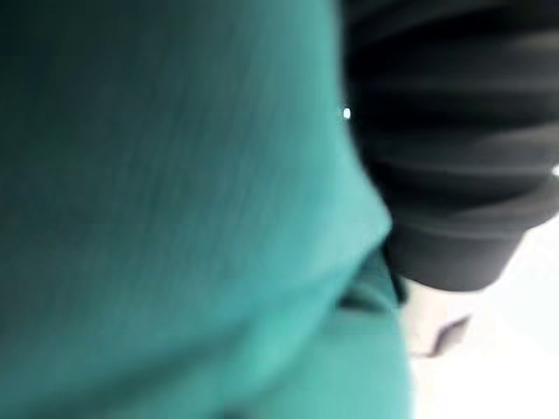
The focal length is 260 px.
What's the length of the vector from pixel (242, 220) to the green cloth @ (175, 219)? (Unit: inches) Approximately 0.6 inches.
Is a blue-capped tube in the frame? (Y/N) N
